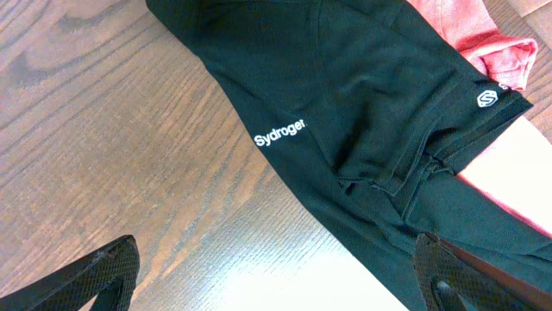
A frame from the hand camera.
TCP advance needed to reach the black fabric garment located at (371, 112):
21 centimetres
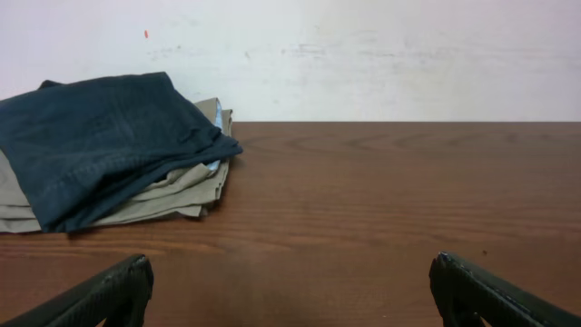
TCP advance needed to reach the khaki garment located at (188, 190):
24 centimetres
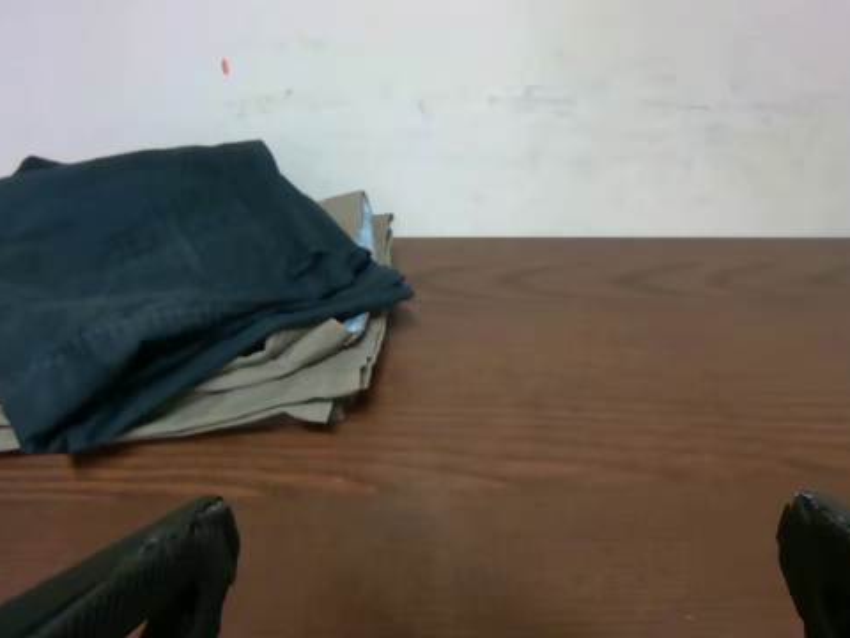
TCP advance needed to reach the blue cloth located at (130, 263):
31 centimetres
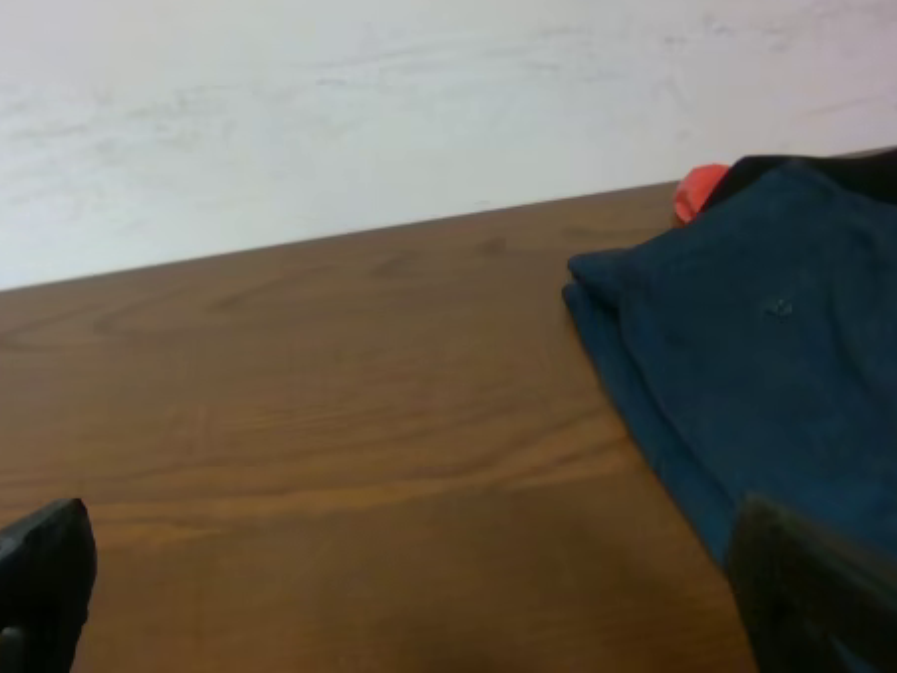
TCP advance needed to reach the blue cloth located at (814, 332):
27 centimetres
